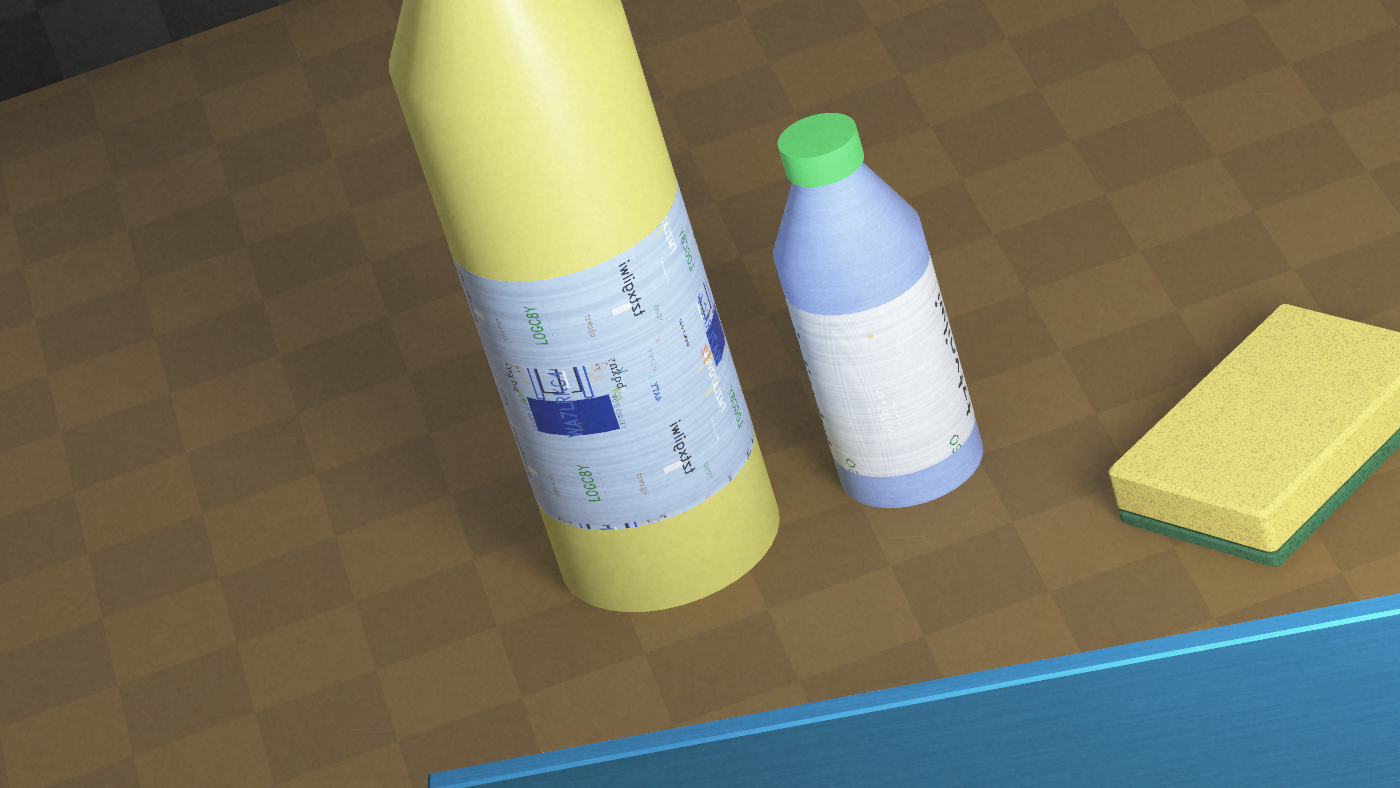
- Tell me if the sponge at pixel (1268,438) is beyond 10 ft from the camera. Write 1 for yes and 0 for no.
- 0
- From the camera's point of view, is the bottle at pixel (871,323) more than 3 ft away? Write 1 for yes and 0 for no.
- 1
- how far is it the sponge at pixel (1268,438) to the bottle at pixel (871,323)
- ~0.5 ft
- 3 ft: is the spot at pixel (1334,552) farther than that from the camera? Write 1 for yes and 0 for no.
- 1
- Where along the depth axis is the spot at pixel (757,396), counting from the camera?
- ~6.5 ft
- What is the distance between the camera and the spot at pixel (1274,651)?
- ~4.6 ft
